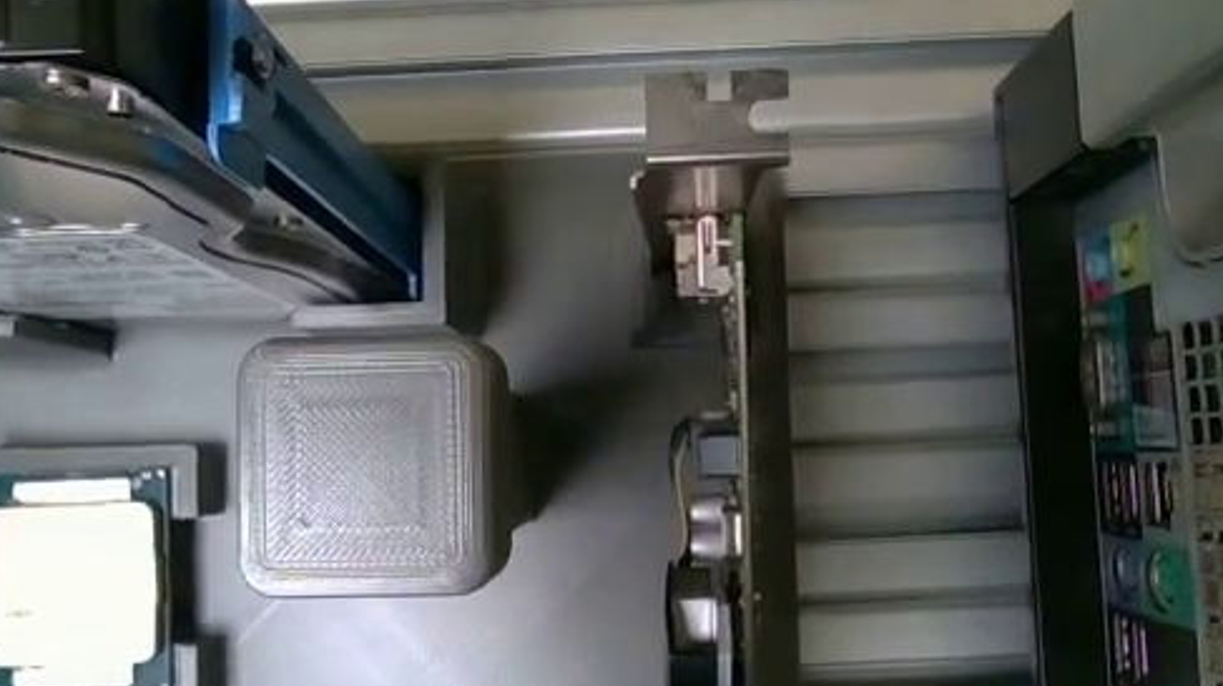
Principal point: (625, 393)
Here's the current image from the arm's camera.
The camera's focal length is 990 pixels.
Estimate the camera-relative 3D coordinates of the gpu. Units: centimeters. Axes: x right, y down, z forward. (1.9, 1.9, 17.0)
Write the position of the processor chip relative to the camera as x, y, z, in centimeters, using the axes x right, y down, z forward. (-13.1, 4.5, 23.1)
